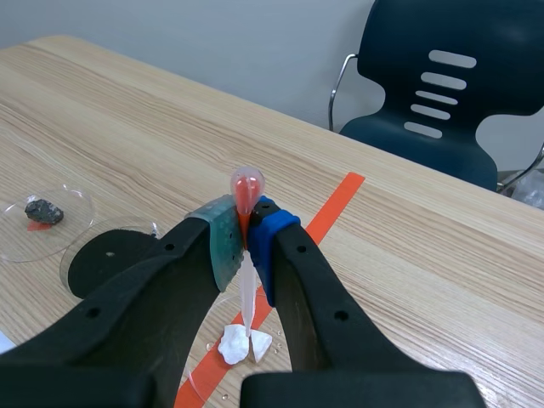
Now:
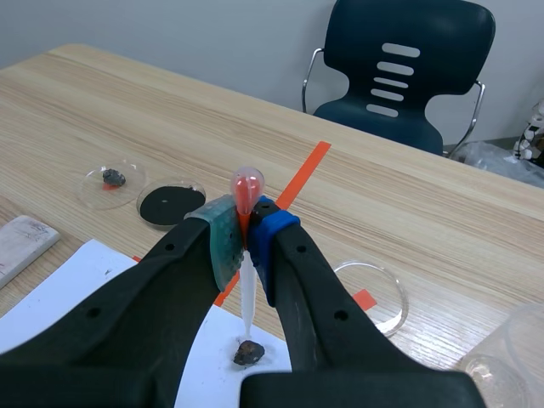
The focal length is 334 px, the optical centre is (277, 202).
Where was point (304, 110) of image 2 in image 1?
[330, 127]
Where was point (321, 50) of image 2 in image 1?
[355, 56]
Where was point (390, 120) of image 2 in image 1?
[432, 142]
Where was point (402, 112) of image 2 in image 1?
[447, 133]
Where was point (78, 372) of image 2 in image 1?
on the gripper
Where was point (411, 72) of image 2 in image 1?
[463, 86]
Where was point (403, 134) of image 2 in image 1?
[448, 160]
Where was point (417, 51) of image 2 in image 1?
[473, 61]
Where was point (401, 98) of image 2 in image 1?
[448, 116]
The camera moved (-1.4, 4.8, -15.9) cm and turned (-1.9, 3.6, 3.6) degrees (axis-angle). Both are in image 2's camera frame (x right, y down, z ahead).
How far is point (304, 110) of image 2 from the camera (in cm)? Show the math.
In image 1: (330, 127)
Lens distortion: small
With the camera's turn undone = (330, 127) rotated by (1.9, -3.6, -3.6) degrees = (304, 113)
Shift in y = 113 - 110 = 3 px, too small to triangulate
Estimated depth ≈ 111.1 cm
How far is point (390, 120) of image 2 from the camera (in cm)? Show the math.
In image 1: (432, 142)
Lens distortion: small
With the camera's turn undone = (432, 142) rotated by (1.9, -3.6, -3.6) degrees = (404, 123)
Shift in x = 404 - 390 = 14 px
Pixels from centre = 404 - 277 = 127 px
Depth = (focal length * move right - pixels from centre * move ahead) / shift = (334 * (-1.4) - 127 * (-15.9)) / 14 = (-467.6 - (-2019.3)) / 14 = 1551.7 / 14 = 110.8 cm
